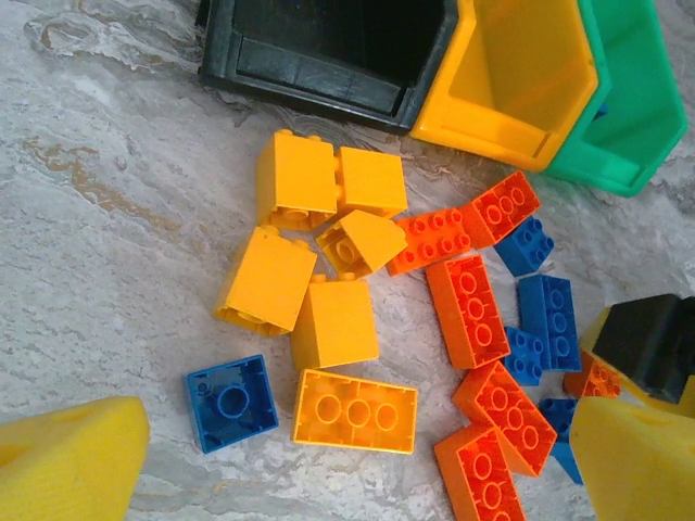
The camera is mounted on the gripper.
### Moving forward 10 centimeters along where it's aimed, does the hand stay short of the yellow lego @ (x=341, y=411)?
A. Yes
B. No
B

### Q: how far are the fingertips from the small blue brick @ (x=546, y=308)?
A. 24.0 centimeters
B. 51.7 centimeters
A

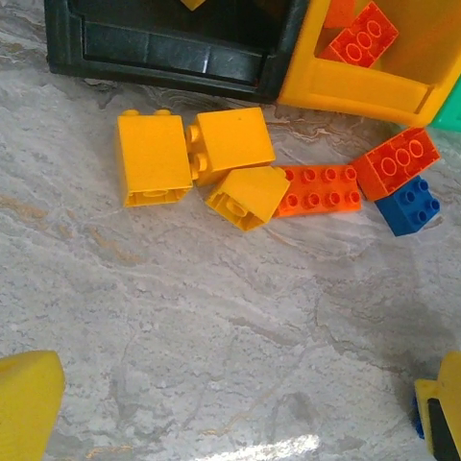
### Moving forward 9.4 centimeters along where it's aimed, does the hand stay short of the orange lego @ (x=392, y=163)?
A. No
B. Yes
B

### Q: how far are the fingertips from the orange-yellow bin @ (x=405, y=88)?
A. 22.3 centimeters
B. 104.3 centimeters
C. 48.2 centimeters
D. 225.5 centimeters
A

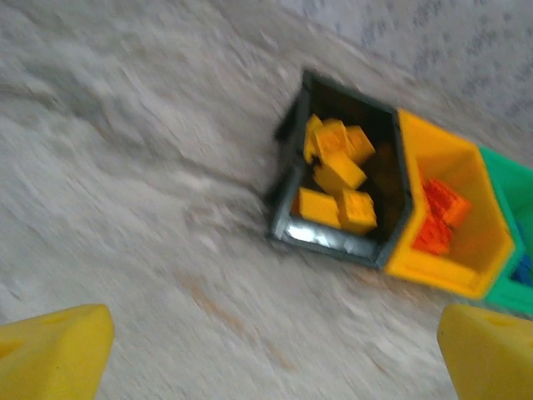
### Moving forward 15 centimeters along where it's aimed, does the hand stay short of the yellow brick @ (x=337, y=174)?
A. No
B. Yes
B

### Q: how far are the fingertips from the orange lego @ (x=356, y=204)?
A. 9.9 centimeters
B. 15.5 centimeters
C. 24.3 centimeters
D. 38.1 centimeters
C

